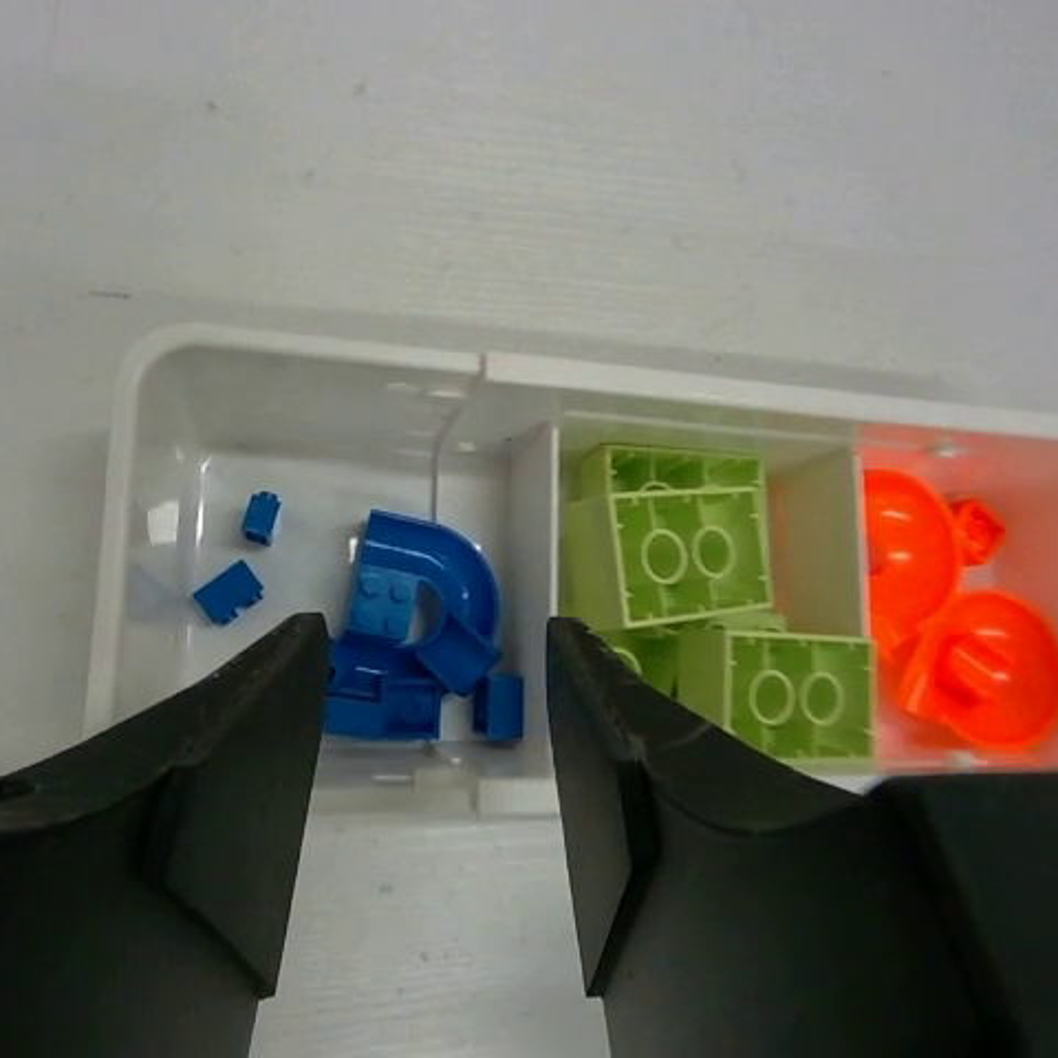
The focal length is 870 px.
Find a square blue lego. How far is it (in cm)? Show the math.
Position in the image: (384, 596)
Endpoints: (376, 638), (389, 571)
Size in pixels = √((389 − 376)² + (638 − 571)²) = 68 px
True size ≈ 1.7 cm
Distance = focal length × true size / size in pixels = 870 × 1.7 / 68 = 21.8 cm
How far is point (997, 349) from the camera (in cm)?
30.3
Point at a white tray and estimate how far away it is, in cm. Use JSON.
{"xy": [459, 439], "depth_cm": 23.0}
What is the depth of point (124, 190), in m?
0.24
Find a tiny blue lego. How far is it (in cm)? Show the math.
Position in the image: (234, 589)
Endpoints: (205, 612), (254, 577)
Size in pixels = √((254 − 205)² + (612 − 577)²) = 60 px
True size ≈ 1.5 cm
Distance = focal length × true size / size in pixels = 870 × 1.5 / 60 = 21.8 cm
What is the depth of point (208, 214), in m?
0.24
